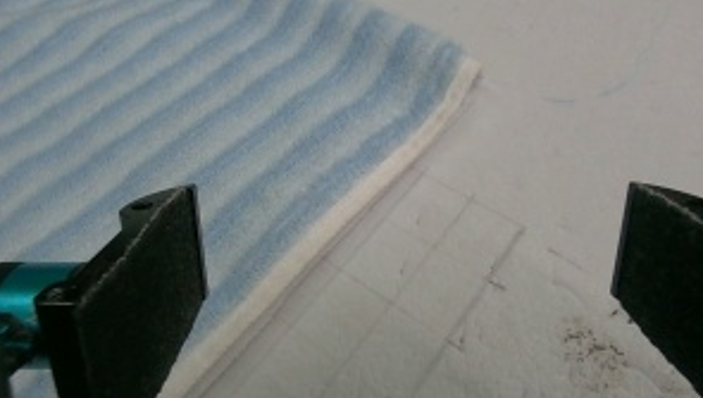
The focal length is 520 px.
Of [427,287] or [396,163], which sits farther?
[396,163]

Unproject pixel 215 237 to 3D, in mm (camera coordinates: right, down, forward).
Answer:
(-45, 13, 171)

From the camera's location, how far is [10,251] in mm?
170

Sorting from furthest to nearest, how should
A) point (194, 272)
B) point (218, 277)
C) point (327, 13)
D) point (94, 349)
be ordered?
point (327, 13) > point (218, 277) > point (194, 272) > point (94, 349)

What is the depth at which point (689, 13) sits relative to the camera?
0.236m

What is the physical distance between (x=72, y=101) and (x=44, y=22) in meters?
0.066

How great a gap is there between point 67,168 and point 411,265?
0.131 metres

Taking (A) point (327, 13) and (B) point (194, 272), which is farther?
(A) point (327, 13)

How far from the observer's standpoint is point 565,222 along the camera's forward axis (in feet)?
0.557

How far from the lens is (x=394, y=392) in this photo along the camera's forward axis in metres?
0.139

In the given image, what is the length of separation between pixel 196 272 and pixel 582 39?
20.1cm

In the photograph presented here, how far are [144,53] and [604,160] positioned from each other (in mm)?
196

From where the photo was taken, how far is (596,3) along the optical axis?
24.3 cm

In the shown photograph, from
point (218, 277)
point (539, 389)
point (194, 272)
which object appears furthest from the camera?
point (218, 277)

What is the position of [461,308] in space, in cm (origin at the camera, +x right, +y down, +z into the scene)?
(3.2, 3.2, 15.3)

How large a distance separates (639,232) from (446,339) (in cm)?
7.0

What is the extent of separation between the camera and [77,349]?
6.3cm

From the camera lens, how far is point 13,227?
176 mm

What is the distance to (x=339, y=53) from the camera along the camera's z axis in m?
0.227

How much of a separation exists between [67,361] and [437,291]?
11.1cm

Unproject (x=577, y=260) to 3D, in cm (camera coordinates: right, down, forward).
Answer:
(7.1, 1.9, 16.1)

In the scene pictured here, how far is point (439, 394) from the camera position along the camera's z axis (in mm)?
139

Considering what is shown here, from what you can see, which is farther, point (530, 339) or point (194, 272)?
point (530, 339)
